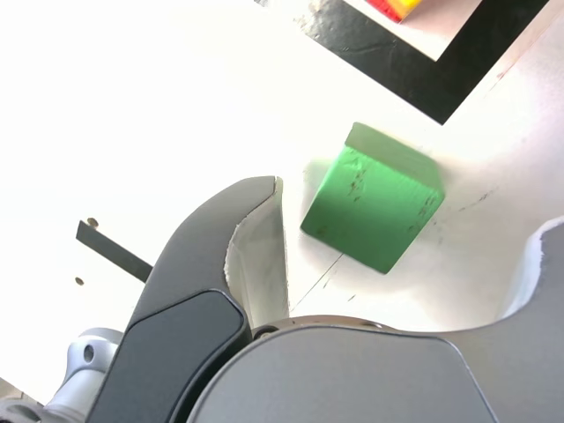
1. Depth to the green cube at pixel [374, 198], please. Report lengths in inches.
approximately 4.8 inches
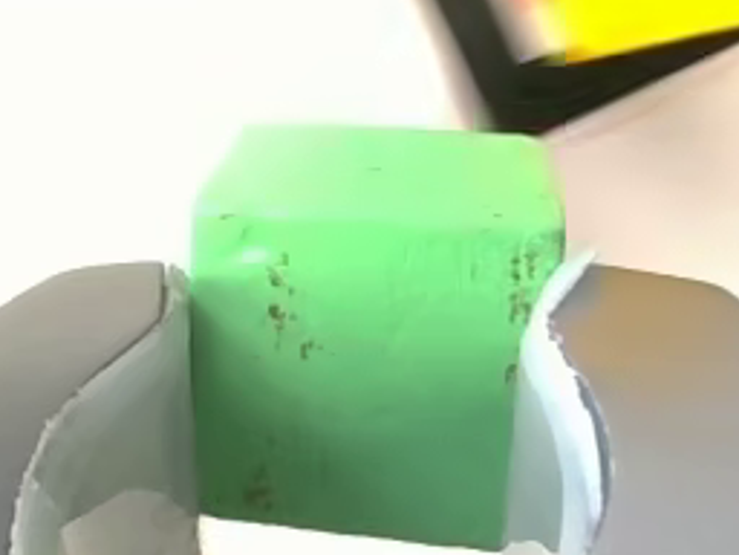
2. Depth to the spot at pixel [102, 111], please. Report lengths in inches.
approximately 11.3 inches
